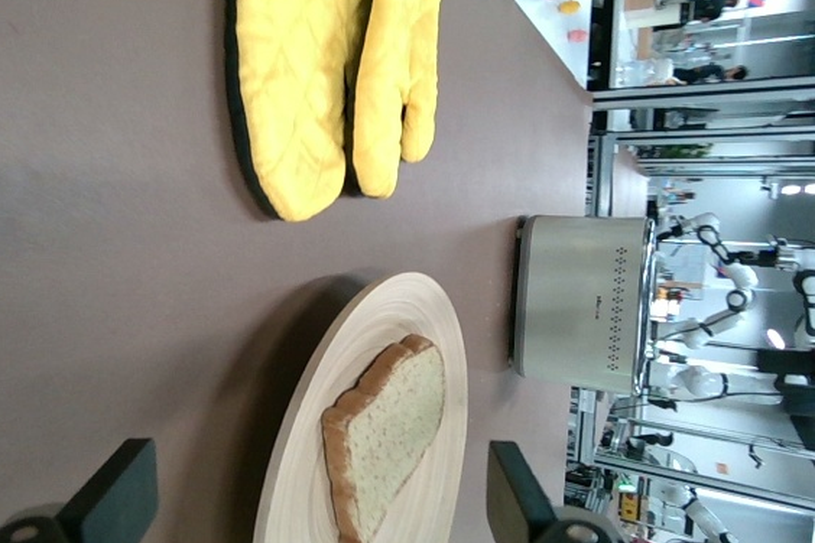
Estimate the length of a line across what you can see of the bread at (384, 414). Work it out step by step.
Real size ~ 14.0 cm
Edges: (332, 502), (429, 342)
Size in pixels = sqrt((429 - 332)**2 + (502 - 342)**2) = 187 px
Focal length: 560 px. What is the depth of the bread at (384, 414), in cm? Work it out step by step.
Depth = focal length * real size / size in pixels = 560 * 14.0 / 187 = 41.9 cm
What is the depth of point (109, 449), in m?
0.237
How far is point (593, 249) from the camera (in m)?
0.769
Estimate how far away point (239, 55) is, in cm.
27.6
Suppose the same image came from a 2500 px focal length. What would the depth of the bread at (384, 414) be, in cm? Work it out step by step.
Depth = focal length * real size / size in pixels = 2500 * 14.0 / 187 = 187.2 cm
